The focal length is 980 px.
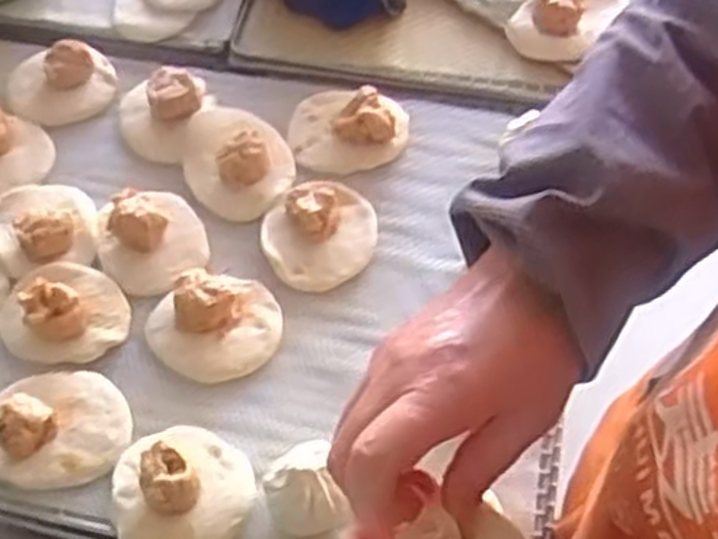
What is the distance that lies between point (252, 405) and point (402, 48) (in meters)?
0.340

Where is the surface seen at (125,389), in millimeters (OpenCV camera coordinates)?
(-158, 81, 658)

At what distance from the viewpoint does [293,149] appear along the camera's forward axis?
782 millimetres

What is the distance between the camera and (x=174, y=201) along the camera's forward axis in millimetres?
742

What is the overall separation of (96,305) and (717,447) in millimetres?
478

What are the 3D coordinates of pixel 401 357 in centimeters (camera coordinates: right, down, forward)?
(1.7, 3.5, 39.0)

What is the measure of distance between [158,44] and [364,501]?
58.3 cm

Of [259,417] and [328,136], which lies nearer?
[259,417]

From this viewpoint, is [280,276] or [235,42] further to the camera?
[235,42]

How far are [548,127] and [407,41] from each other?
438 mm

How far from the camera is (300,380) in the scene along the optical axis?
0.673 m

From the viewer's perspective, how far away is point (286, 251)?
27.93 inches

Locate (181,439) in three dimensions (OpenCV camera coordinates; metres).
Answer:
(-0.117, 0.111, 0.639)

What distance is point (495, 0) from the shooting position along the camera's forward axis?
2.767 feet

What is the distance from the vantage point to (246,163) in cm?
74.3

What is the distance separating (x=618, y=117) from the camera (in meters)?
0.396

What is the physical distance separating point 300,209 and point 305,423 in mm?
160

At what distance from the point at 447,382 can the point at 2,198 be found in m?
0.493

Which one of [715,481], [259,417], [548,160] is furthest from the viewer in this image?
[259,417]

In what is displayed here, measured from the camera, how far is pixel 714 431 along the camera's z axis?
12.37 inches

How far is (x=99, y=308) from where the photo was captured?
68.4 centimetres

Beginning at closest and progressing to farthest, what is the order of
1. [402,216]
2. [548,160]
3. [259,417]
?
[548,160] → [259,417] → [402,216]

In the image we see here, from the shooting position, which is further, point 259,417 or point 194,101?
point 194,101
